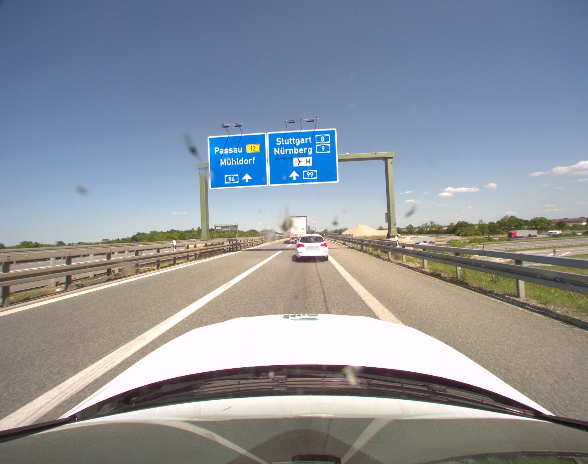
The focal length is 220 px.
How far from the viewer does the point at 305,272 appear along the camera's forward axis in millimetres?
8458

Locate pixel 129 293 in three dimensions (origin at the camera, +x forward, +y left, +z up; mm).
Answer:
(5717, 4379, -1623)

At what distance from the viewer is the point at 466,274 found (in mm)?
6967

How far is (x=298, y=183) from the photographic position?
16755 millimetres

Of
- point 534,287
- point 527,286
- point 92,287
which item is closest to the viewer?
point 534,287

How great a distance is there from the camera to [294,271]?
28.0ft

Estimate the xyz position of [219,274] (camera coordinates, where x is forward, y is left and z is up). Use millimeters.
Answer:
(8450, 3004, -1640)

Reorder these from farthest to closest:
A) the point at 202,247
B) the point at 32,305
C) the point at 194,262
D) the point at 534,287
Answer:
1. the point at 202,247
2. the point at 194,262
3. the point at 534,287
4. the point at 32,305

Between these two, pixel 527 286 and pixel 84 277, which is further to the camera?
pixel 84 277

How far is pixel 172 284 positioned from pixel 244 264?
4.37 meters

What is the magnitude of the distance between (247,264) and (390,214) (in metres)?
11.4

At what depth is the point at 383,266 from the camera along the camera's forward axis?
31.0 feet

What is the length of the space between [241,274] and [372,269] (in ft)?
16.7

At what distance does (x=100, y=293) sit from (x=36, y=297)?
2044 millimetres

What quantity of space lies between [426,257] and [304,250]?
514 centimetres

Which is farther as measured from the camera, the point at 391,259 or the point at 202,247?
the point at 202,247

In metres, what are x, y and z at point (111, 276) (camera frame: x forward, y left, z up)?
(8.12, 6.90, -1.68)

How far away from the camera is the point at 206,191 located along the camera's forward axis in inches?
689

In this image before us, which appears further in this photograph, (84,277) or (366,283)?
(84,277)

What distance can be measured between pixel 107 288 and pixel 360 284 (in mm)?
7420

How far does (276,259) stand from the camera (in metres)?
12.7

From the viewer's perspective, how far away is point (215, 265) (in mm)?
10855

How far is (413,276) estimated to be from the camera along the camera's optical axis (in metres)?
7.20
